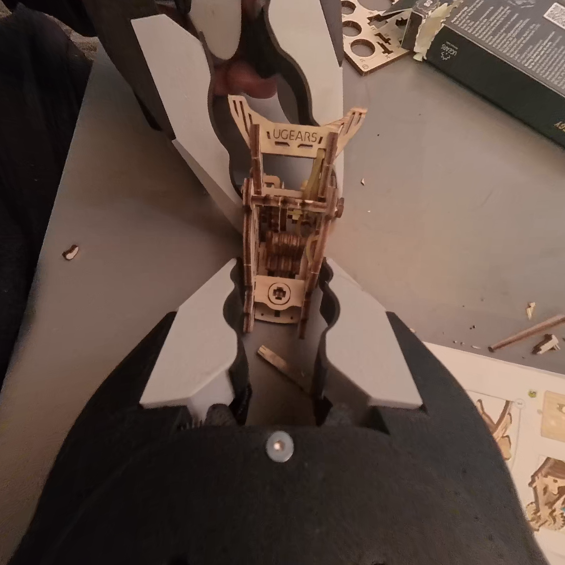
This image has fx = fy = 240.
> Determine whether the spot at pixel (194, 145) is located at a distance greater than 200 millimetres from the camera. (yes/no)
No.
> Report the depth value at the spot at pixel (337, 145). [millimetres] Just the number.
104
> Let me know the depth of the spot at pixel (108, 114). [millimetres] Just the number.
181
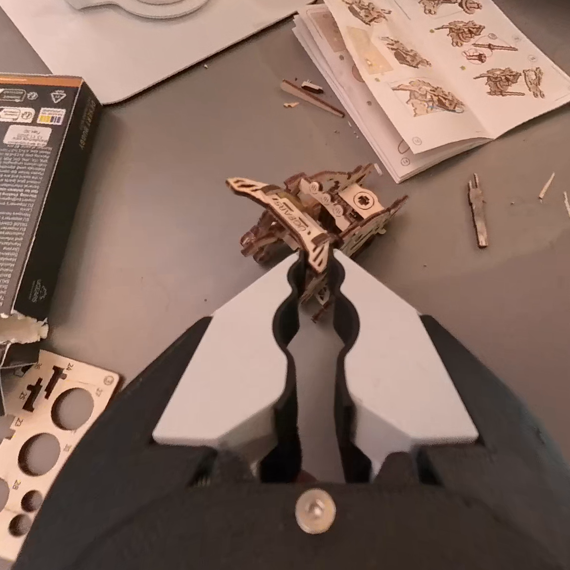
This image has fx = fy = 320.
> Determine whether the spot at pixel (99, 144) is located at a distance greater than 200 millimetres from the camera. (yes/no)
Yes.
> Report the depth value at the spot at pixel (558, 14). [millimetres] Just the number.
267
> Let me know the depth of the spot at pixel (366, 20). [millimetres] Just the number.
240
